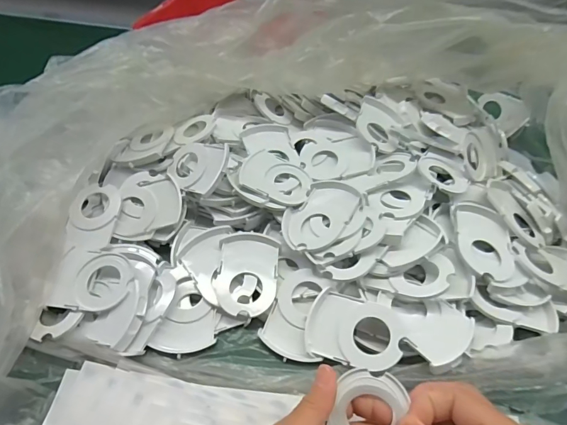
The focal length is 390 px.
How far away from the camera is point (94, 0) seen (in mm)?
1407

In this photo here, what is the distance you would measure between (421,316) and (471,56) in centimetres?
33.4

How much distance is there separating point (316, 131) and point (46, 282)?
319 mm

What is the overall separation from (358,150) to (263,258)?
15.9cm

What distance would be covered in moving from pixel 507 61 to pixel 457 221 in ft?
0.654

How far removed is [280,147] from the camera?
0.440 m

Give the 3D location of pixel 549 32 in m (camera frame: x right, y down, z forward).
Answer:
(0.261, -0.177, 0.381)

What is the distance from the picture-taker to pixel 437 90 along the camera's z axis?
19.89 inches

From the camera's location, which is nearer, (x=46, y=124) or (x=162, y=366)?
(x=162, y=366)

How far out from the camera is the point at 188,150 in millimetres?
419

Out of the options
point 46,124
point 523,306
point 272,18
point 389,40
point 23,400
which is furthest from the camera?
point 272,18

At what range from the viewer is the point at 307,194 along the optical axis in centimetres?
39.9

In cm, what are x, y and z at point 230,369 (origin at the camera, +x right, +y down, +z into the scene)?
(-4.3, 12.9, 31.7)

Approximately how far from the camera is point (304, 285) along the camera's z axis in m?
0.357

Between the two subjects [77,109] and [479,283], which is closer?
[479,283]

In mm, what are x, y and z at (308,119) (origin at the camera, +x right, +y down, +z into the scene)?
(31, -117, 483)

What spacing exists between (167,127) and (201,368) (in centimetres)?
27.5

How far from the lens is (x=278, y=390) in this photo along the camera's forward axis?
305mm

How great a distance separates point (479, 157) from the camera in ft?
1.381

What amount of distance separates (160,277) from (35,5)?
4.476 feet

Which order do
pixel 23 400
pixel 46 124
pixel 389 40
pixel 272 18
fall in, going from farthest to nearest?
1. pixel 272 18
2. pixel 389 40
3. pixel 46 124
4. pixel 23 400

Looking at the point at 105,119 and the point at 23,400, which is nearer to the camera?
the point at 23,400

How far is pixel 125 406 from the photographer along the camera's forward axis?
291mm
